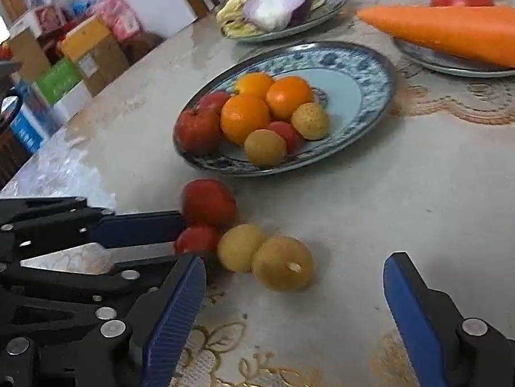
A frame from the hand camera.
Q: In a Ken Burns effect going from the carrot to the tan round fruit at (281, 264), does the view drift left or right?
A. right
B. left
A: B.
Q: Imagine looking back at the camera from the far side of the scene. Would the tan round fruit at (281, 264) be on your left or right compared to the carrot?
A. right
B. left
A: A.
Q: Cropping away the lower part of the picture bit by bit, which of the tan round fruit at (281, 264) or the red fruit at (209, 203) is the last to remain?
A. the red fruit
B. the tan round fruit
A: A.
